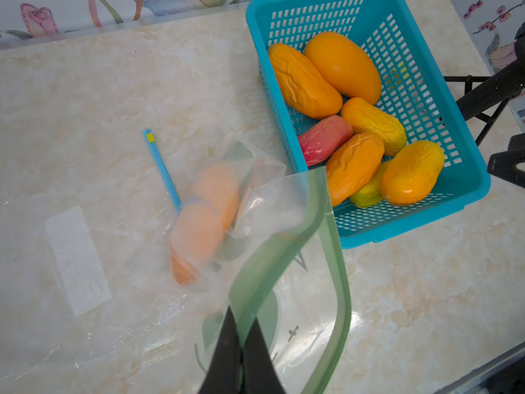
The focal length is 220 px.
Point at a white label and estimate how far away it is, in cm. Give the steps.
Position in the image: (66, 226)
Endpoints: (61, 212), (93, 307)
Apparent size = sqrt((93 - 61)^2 + (307 - 212)^2) = 100 px
Actual size: about 13.6 cm
Distance from the camera = focal length * actual size / apparent size = 220 * 13.6 / 100 = 29.9 cm
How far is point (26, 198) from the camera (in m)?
0.32
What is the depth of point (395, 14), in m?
0.35
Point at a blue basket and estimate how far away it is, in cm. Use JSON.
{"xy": [376, 23], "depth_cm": 37.5}
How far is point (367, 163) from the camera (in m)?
0.32
